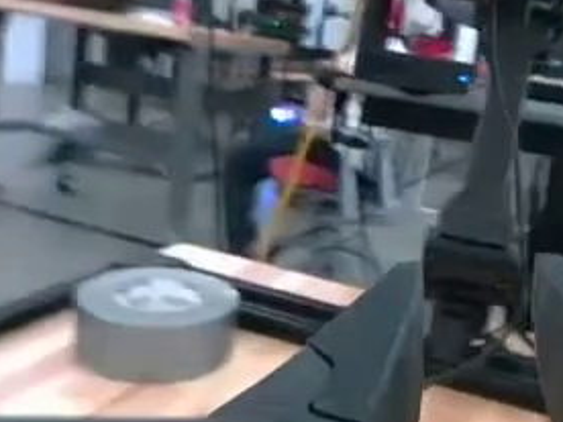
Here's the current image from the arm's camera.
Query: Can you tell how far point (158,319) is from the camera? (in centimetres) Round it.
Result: Its depth is about 59 centimetres.
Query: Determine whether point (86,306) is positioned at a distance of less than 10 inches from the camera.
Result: no
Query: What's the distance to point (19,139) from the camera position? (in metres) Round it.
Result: 4.29 metres from the camera.
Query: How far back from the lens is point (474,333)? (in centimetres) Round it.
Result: Close to 60 centimetres.
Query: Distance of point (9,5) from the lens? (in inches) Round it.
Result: Around 116 inches.
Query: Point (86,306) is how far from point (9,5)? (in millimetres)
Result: Roughly 2703 millimetres.
